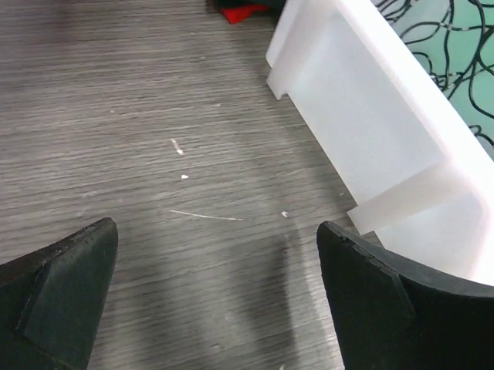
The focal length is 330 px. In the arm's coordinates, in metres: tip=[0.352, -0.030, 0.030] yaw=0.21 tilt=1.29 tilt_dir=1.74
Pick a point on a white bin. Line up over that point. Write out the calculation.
White bin: at (442, 210)
Going straight down, the gripper lands at: (213, 237)
Gap right in the picture ~ 0.082 m
Gap up in the picture ~ -0.001 m
Picture right, in the arm's axes = (cos(yaw), sin(yaw)) = (cos(0.21), sin(0.21)) = (0.978, 0.208)
Picture up, in the arm's axes = (-sin(yaw), cos(yaw)) = (-0.208, 0.978)
Move = gap right * picture right + gap up * picture up = 0.082 * (0.978, 0.208) + (-0.001) * (-0.208, 0.978) = (0.080, 0.016) m
Goal = tip + move = (0.352, -0.030) + (0.080, 0.016) = (0.432, -0.014) m
Distance to move = sqrt(0.080**2 + 0.016**2) = 0.082 m
Lined up to begin with (within 0.02 m)? 0.082 >= 0.02, so no
